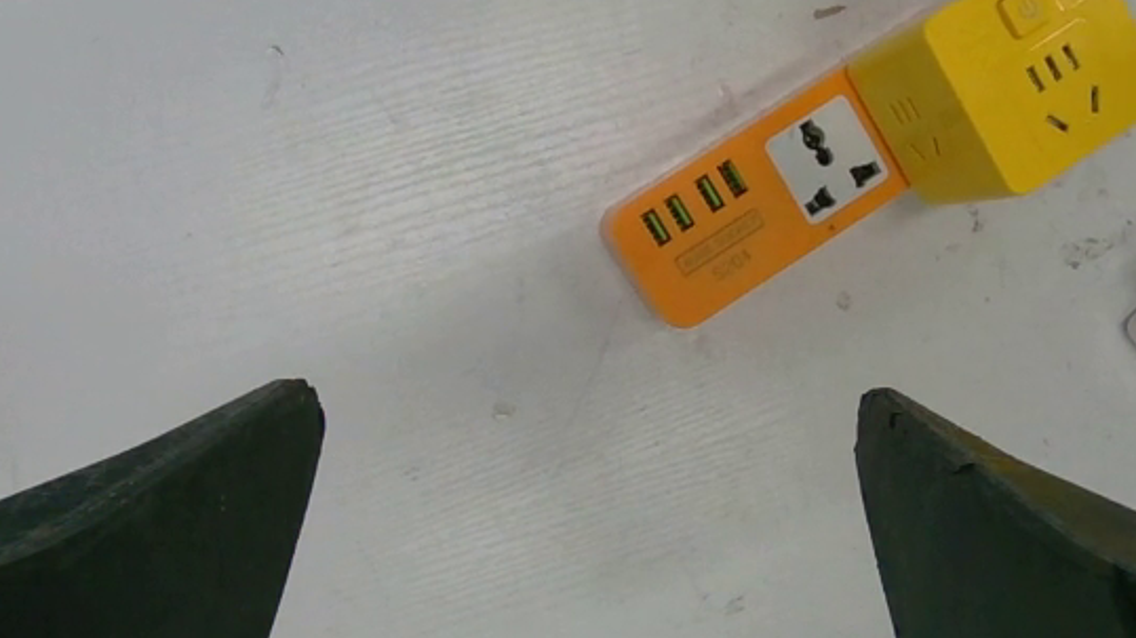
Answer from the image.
**Seen from the camera, does reaching the orange power strip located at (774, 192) from its right put the hand between the yellow plug adapter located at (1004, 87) and the orange power strip?**
yes

**To shift the view from the yellow plug adapter toward the orange power strip, should the camera pan right or left?**
left

